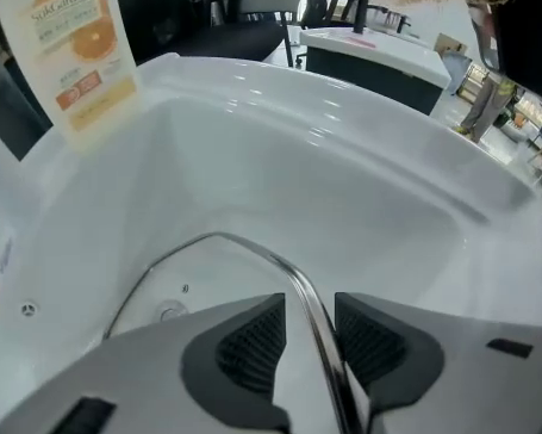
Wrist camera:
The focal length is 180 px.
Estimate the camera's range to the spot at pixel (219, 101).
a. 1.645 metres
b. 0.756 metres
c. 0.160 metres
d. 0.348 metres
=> c. 0.160 metres
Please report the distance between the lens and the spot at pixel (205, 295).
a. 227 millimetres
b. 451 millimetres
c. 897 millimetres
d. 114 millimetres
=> a. 227 millimetres
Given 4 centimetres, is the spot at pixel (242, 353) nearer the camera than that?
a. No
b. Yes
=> a. No
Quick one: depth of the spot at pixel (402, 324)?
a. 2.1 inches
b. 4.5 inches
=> a. 2.1 inches
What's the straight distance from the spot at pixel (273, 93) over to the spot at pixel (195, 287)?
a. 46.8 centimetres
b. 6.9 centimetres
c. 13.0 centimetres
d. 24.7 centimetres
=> d. 24.7 centimetres
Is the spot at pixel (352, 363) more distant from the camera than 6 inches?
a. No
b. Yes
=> a. No
